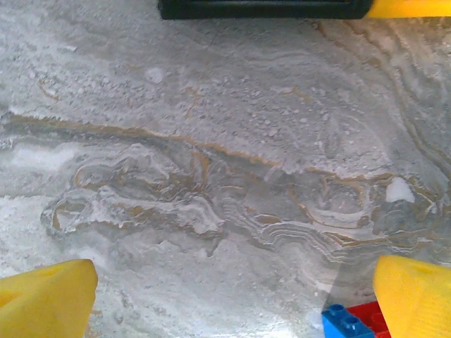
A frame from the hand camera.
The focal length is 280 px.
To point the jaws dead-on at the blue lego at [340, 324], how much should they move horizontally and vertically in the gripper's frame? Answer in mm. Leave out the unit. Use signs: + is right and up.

(63, -77)

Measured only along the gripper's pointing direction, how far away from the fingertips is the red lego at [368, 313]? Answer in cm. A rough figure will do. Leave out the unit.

5

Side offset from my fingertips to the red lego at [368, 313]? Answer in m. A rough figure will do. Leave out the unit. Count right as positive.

0.08

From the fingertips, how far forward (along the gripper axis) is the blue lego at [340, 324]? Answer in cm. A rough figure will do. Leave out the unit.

4

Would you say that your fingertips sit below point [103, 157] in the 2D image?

yes

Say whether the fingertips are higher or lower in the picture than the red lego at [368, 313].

higher

